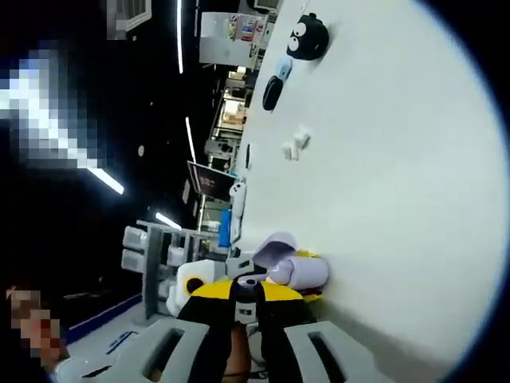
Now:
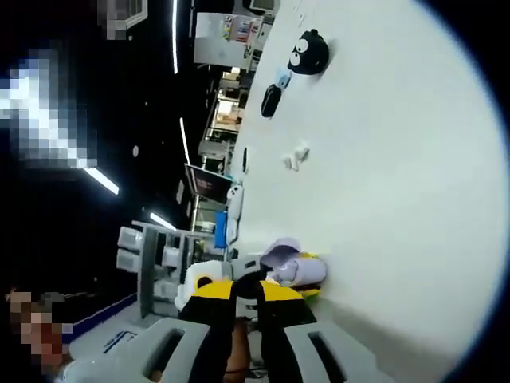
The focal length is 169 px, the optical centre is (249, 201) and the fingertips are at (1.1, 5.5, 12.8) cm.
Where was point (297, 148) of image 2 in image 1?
[297, 135]
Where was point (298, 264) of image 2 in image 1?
[293, 264]
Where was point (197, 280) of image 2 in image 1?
[186, 281]
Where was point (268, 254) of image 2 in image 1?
[260, 252]
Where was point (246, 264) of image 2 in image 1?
[240, 264]
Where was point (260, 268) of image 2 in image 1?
[254, 268]
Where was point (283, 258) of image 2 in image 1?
[276, 257]
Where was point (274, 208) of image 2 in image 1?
[274, 203]
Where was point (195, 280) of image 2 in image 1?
[185, 281]
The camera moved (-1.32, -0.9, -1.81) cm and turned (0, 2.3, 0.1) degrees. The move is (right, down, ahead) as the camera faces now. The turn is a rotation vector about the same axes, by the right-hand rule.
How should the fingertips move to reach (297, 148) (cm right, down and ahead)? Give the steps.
In image 1: (297, 135)
Lens distortion: too large to triangulate
Depth by eye ≈ 19.8 cm
Right of the camera ≈ 6.1 cm
Down from the camera ≈ -6.6 cm
Offset = (right, down, depth) − fingertips = (6.1, -6.6, 19.8) − (1.1, 5.5, 12.8) = (5.0, -12.1, 7.0) cm
Between the fingers? no
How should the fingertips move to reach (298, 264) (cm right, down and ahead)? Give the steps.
In image 1: (293, 264)
Lens distortion: too large to triangulate
Depth by eye ≈ 12.1 cm
Right of the camera ≈ 3.9 cm
Down from the camera ≈ 4.9 cm
Offset = (right, down, depth) − fingertips = (3.9, 4.9, 12.1) − (1.1, 5.5, 12.8) = (2.8, -0.6, -0.7) cm
Between the fingers? maybe
